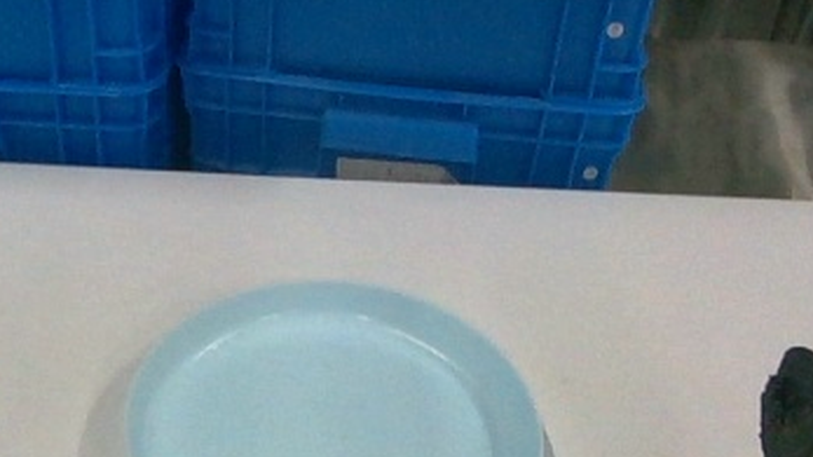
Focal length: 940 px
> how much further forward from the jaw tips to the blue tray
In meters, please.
It's 0.229 meters.
